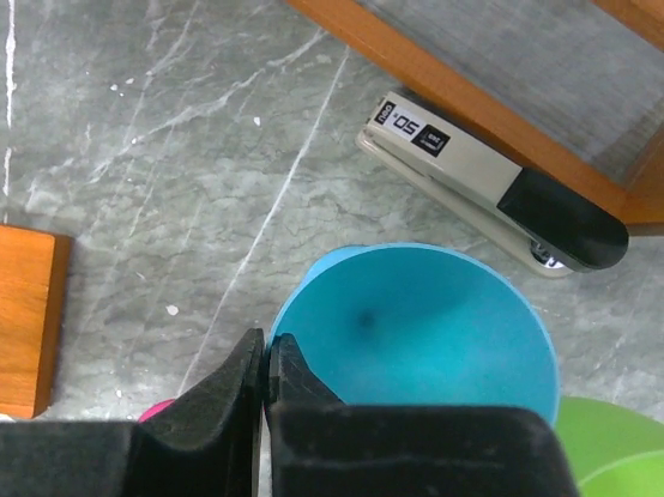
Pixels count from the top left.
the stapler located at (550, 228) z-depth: 23 centimeters
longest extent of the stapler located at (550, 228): 14 centimeters
